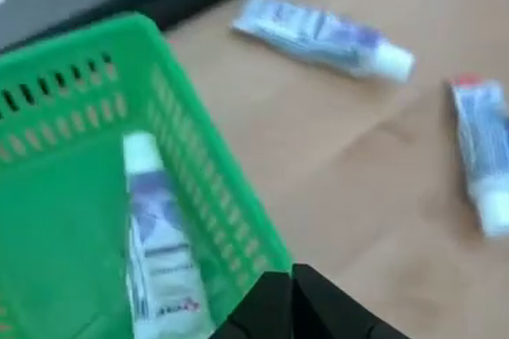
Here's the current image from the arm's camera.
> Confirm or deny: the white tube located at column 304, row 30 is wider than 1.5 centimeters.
Yes
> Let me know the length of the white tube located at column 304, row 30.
Approximately 9.9 centimeters
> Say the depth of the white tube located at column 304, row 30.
Approximately 24.3 centimeters
